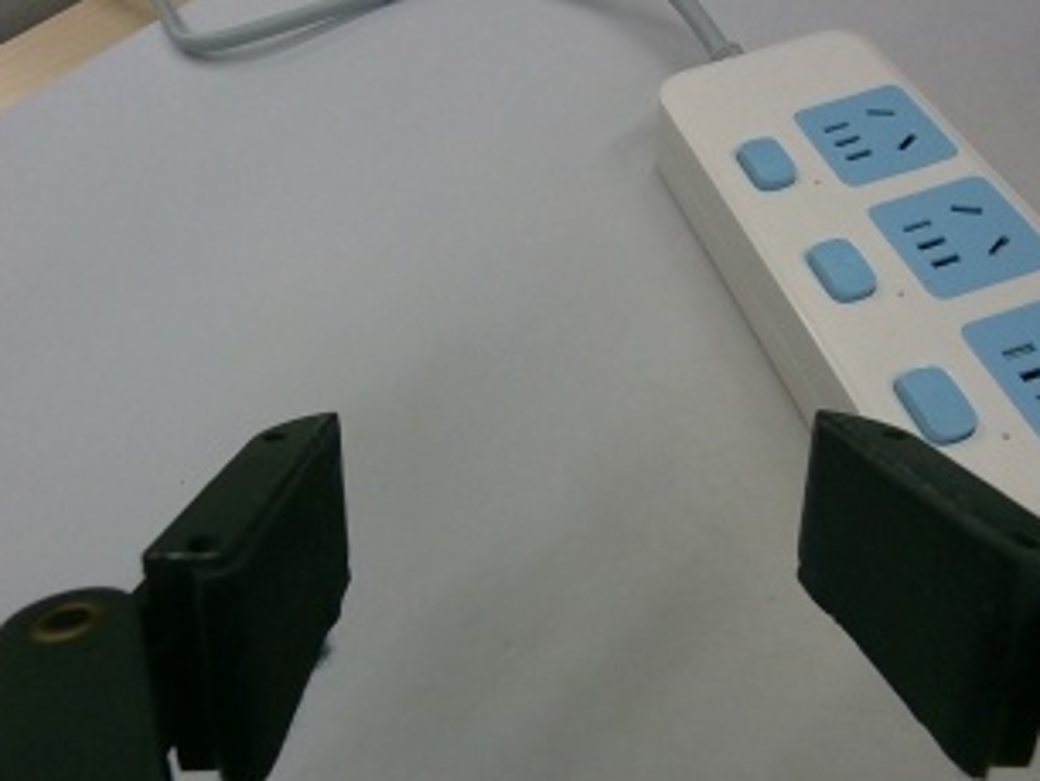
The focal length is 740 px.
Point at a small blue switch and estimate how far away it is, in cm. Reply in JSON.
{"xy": [932, 400], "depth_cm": 16.7}
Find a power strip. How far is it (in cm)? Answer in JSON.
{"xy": [936, 322], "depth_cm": 17.8}
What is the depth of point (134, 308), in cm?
24.9
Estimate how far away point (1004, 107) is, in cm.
25.2
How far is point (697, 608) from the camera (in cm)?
17.9
